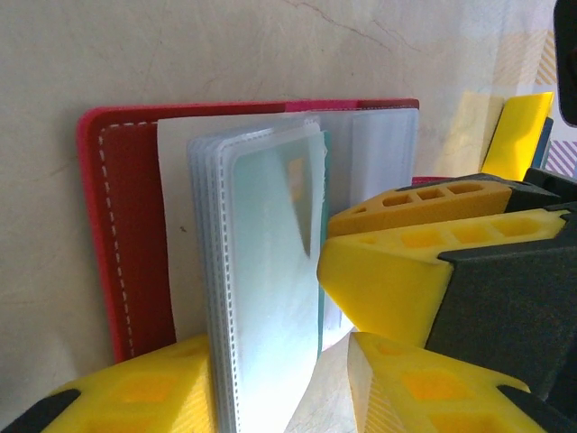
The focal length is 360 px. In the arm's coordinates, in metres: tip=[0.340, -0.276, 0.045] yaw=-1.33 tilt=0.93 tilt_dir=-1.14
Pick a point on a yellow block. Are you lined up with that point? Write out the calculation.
Yellow block: at (514, 144)
Where the gripper would land if lowered straight down: (261, 339)
Error right in the image ≈ 0.349 m
Error up in the image ≈ 0.025 m
Image right, in the arm's axes = (cos(yaw), sin(yaw)) = (cos(-1.33), sin(-1.33)) = (0.238, -0.971)
Image up, in the arm's axes = (-sin(yaw), cos(yaw)) = (0.971, 0.238)
Move = error right × image right + error up × image up = 0.349 × (0.238, -0.971) + 0.025 × (0.971, 0.238) = (0.107, -0.333) m
New position = tip + move = (0.340, -0.276) + (0.107, -0.333) = (0.447, -0.609) m
Length of the move = √(0.107² + (-0.333)²) = 0.350 m
Lined up (within 0.02 m)? 0.350 ≥ 0.02, so no
